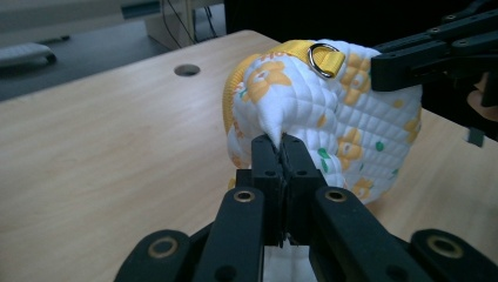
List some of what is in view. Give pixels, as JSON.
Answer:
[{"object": "metal D-ring", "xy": [324, 59]}]

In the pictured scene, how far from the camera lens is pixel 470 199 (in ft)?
1.008

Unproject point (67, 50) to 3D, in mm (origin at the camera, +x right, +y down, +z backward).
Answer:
(-1186, -596, -1649)

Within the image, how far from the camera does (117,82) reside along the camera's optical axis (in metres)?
0.444

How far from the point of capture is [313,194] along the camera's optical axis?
78mm

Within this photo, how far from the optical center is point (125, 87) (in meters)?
0.436

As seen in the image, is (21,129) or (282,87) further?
(21,129)

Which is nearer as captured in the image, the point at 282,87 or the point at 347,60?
the point at 282,87

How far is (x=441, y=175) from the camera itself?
1.093 feet

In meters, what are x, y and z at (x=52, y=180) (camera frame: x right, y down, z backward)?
(-0.228, 0.045, -0.292)

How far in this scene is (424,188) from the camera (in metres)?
0.315

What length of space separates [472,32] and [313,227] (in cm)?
18.0

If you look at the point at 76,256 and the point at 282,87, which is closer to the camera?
the point at 282,87

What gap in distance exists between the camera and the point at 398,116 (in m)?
0.186

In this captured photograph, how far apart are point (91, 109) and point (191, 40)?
53.58 inches

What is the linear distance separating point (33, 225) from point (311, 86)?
0.298 meters

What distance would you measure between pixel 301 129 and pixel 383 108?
0.085 meters

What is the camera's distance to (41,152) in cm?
32.1
